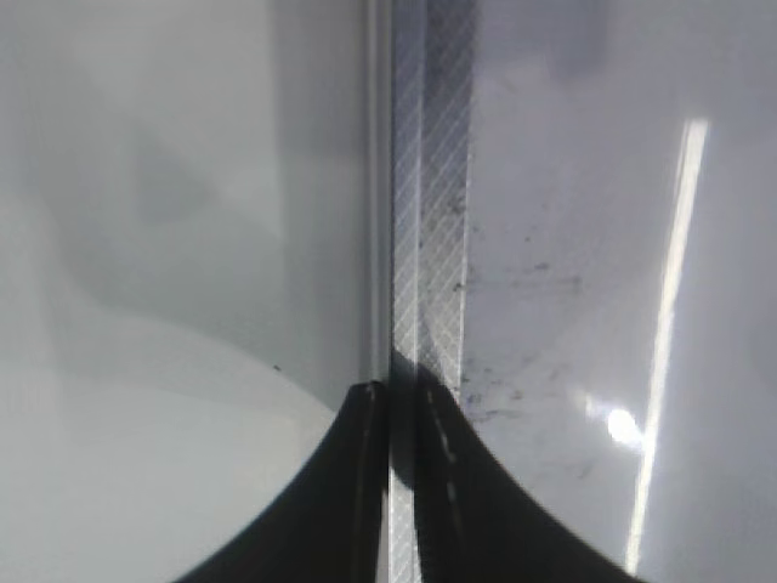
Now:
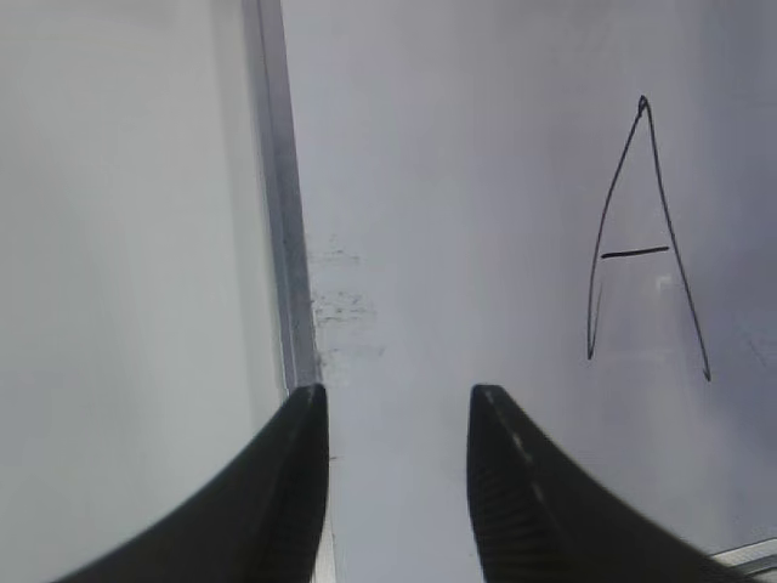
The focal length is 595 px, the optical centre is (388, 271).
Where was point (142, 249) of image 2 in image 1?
[79, 235]
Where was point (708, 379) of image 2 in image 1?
out of view
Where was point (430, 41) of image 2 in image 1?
out of view
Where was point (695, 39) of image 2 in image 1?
out of view
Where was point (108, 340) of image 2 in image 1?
[11, 441]
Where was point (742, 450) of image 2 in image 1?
out of view
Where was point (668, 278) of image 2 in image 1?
out of view
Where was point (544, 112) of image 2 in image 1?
out of view
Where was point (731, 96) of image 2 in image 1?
out of view
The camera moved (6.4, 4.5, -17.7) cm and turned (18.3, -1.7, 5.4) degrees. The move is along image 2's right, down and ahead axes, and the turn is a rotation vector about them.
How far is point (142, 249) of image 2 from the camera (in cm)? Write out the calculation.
Same point in image 1: (79, 235)
Lens distortion: small
Without the rotation = (79, 235) rotated by (-18.3, 1.7, -5.4) degrees = (96, 457)
Disparity in y = 457 - 249 = 208 px
Pixels from centre = 457 - 271 = 186 px
Depth = (focal length * move down - pixels from centre * move ahead) / disparity = (595 * 4.5 - 186 * (-17.7)) / 208 = (2677.5 - (-3292.2)) / 208 = 5969.7 / 208 = 28.7 cm
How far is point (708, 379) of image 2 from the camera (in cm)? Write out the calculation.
Same point in image 1: out of view, so can't triangulate
Depth by eye: about 37.3 cm
